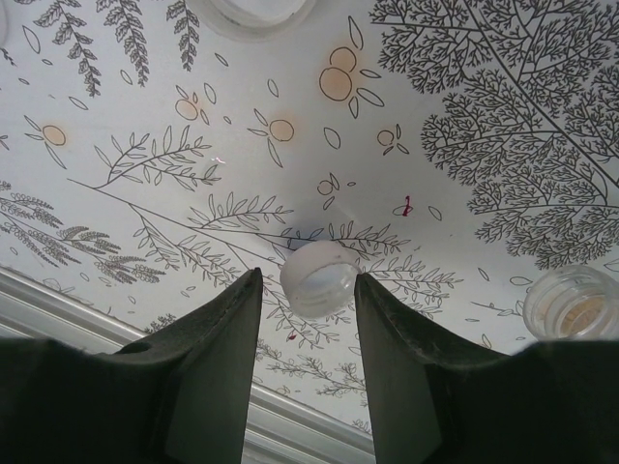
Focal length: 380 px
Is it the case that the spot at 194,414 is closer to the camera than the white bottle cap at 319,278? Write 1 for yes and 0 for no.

1

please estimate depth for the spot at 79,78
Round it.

13 centimetres.

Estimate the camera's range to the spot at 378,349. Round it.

10 centimetres.

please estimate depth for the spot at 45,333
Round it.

22 centimetres.

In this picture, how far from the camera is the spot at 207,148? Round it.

14 centimetres.

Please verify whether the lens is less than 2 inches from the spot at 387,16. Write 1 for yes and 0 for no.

0

